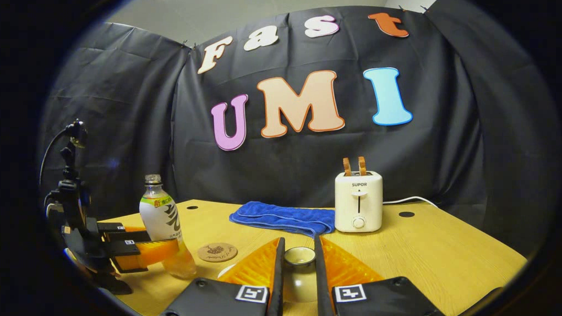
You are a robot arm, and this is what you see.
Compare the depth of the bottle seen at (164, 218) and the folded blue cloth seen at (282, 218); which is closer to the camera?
bottle
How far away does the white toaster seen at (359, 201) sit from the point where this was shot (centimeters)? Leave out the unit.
37.7
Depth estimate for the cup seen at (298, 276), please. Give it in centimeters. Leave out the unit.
9.8
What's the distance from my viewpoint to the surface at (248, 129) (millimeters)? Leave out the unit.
876
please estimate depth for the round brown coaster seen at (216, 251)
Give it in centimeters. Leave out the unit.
32.2
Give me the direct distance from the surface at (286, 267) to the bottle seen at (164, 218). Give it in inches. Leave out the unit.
7.7
